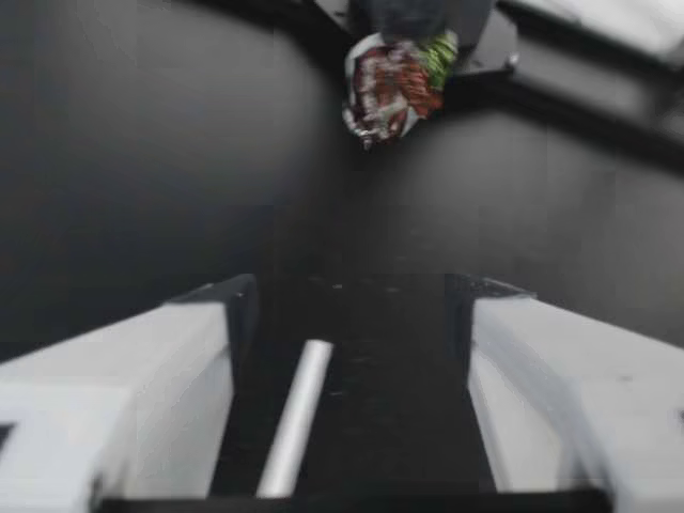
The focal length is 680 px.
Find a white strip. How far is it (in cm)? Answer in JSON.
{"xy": [297, 410], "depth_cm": 33.1}
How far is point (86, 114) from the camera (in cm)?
44.2
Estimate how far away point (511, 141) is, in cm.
56.3
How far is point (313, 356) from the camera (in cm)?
35.7
